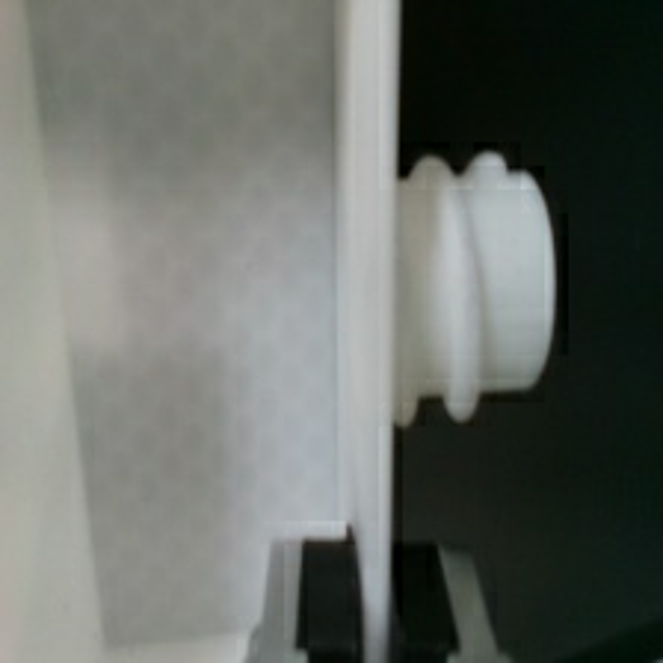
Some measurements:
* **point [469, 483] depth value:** 13.2 centimeters
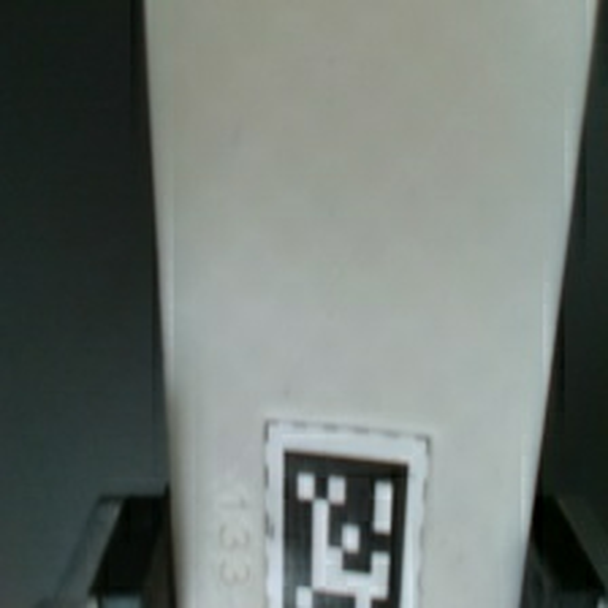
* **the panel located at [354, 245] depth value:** 6.4 centimeters
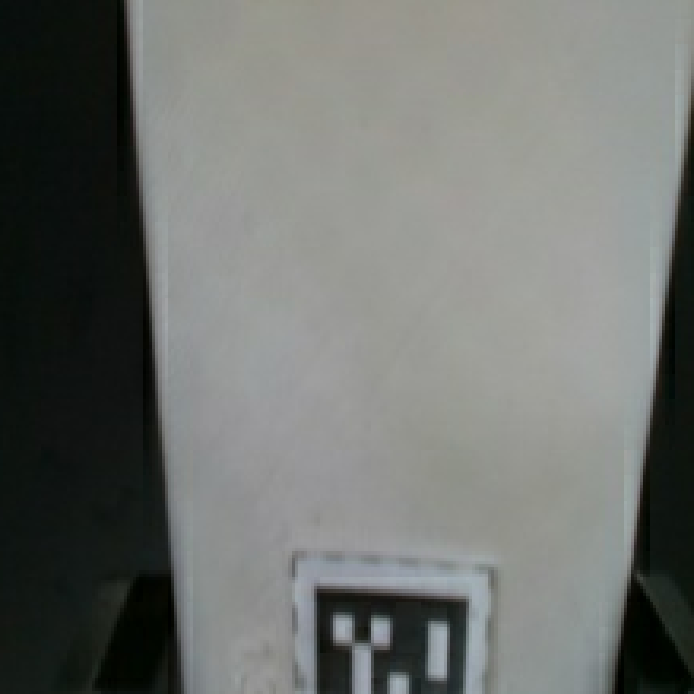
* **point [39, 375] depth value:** 22.4 centimeters
